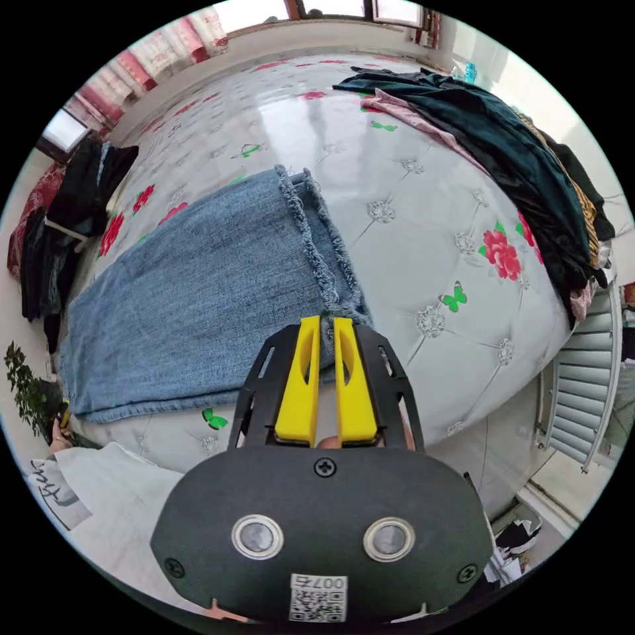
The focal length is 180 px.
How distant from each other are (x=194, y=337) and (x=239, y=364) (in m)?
0.068

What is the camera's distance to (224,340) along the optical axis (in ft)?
0.572

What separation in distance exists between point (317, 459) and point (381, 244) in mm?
192

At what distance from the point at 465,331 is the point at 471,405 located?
8.4 centimetres

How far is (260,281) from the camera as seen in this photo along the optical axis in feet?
0.561

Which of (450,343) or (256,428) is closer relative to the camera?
(256,428)

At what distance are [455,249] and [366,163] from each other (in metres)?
0.164

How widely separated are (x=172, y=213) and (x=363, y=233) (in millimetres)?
307

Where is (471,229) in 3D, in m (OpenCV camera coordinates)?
(0.197, -0.123, 0.171)

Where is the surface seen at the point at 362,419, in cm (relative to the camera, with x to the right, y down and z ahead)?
(1.6, 3.5, 6.3)

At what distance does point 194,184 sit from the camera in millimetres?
221

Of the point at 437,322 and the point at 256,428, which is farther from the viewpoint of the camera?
the point at 437,322

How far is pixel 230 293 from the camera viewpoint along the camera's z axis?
17.6cm

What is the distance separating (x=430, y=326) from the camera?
6.48 inches

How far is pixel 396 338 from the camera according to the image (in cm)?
16.7

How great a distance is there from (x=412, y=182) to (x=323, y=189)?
0.393ft

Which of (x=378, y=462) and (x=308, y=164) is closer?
(x=378, y=462)

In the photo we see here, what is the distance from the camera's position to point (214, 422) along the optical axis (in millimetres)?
181

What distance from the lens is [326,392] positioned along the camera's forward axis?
0.169m

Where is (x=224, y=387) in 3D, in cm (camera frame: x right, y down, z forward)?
(-9.6, 6.4, 16.9)

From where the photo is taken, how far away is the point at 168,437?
0.187 m
